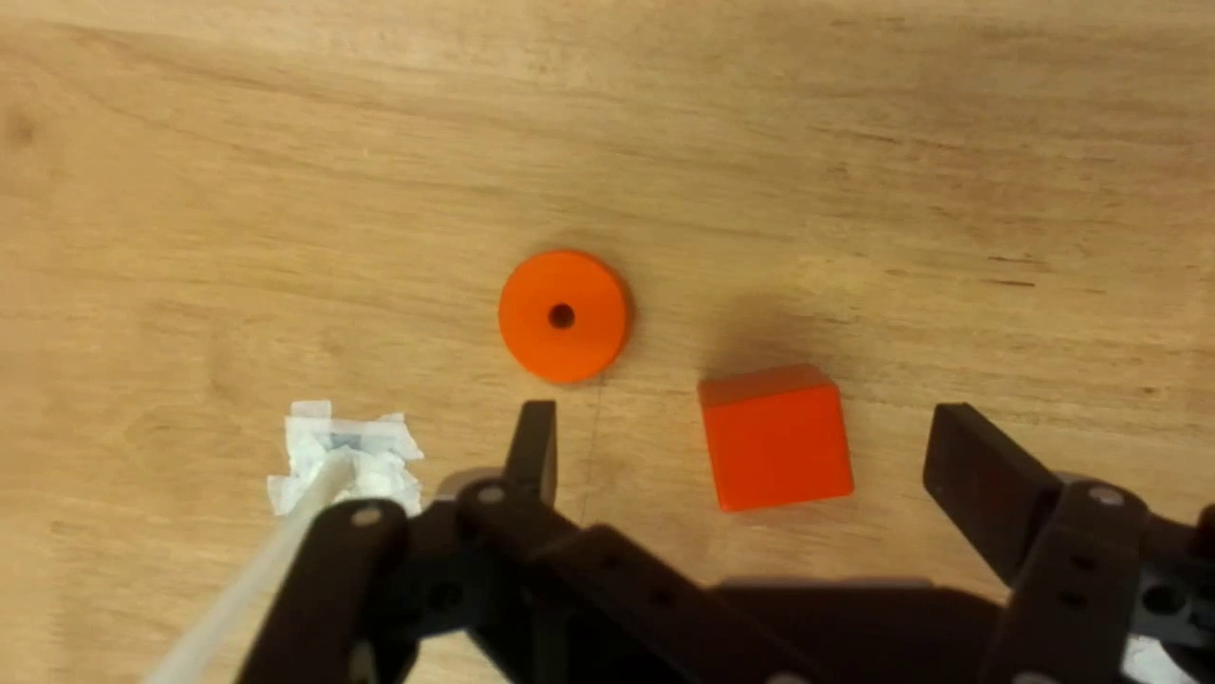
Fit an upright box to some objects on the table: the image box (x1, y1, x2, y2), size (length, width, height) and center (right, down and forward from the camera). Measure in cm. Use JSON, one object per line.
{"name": "red cube", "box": [699, 364, 854, 511], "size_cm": [3.2, 3.0, 3.4], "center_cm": [4.2, 2.3, 18.5]}

